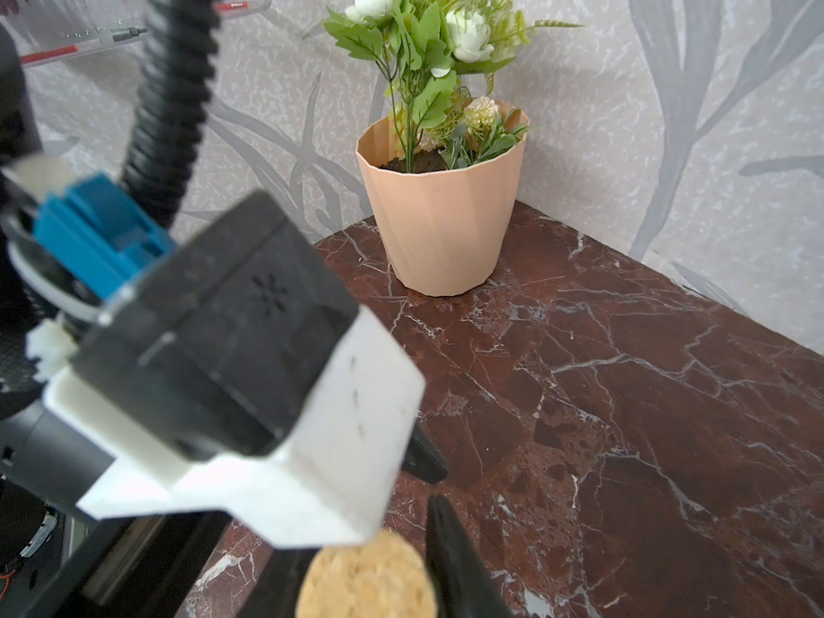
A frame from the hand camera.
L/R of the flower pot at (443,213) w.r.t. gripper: right
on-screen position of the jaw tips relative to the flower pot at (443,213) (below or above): below
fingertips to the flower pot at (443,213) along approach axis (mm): 318
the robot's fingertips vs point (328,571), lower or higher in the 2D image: higher
